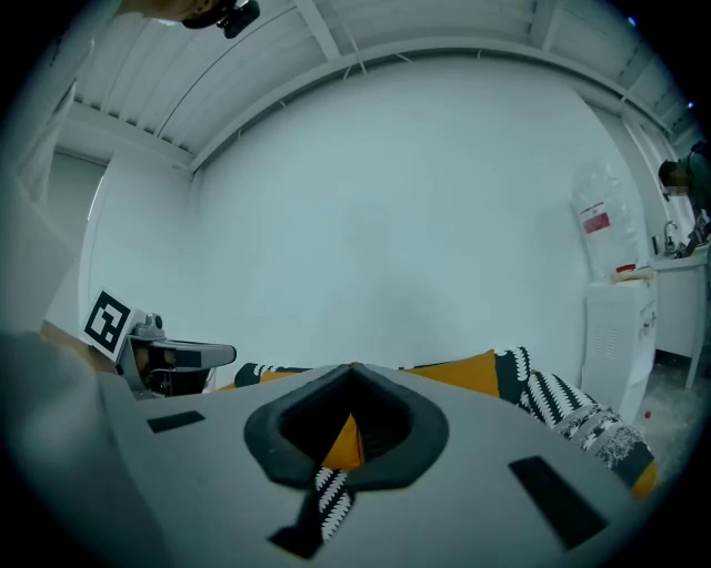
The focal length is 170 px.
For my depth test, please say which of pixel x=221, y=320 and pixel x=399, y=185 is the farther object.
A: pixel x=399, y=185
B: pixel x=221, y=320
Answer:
B: pixel x=221, y=320
